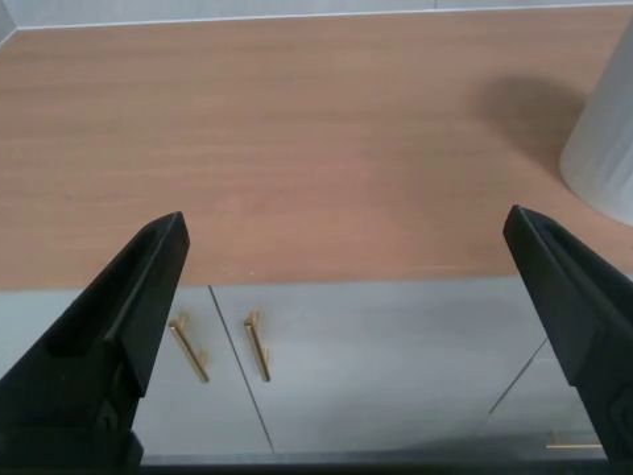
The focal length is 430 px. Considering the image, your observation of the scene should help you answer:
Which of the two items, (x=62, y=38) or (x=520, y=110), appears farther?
(x=62, y=38)

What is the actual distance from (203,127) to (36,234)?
0.23 meters

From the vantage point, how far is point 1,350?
0.54m

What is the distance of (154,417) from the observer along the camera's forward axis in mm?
810

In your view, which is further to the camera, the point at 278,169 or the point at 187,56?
the point at 187,56

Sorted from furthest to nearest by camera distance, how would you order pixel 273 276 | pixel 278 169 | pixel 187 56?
pixel 187 56
pixel 278 169
pixel 273 276

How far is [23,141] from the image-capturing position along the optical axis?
55.8 cm

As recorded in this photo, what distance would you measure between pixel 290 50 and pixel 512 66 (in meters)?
0.35

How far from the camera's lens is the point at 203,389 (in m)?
0.69

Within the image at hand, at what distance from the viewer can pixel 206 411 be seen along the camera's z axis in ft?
2.59

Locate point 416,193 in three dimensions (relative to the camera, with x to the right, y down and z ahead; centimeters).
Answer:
(11.1, -4.9, 47.8)

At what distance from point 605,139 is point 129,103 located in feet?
1.92

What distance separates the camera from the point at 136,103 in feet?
2.00

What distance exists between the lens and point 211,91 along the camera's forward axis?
627 millimetres

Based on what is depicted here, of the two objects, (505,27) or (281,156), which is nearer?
(281,156)

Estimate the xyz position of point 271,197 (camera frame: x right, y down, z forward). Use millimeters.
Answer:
(-50, -45, 477)

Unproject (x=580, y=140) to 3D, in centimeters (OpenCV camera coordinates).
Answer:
(28.1, -10.3, 45.4)

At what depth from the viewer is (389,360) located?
1.966 ft

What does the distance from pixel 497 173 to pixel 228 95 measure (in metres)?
0.38

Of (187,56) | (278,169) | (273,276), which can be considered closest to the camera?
(273,276)

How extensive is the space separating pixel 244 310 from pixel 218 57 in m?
0.45

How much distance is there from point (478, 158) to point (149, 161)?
396 mm

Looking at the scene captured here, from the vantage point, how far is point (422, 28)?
759 millimetres
